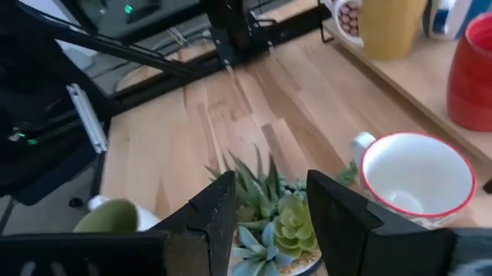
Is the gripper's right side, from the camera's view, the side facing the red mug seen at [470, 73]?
Yes
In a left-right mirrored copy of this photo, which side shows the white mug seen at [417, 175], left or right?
Left
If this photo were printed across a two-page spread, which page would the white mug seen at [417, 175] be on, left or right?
Right
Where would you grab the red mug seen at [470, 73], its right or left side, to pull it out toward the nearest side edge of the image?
Right
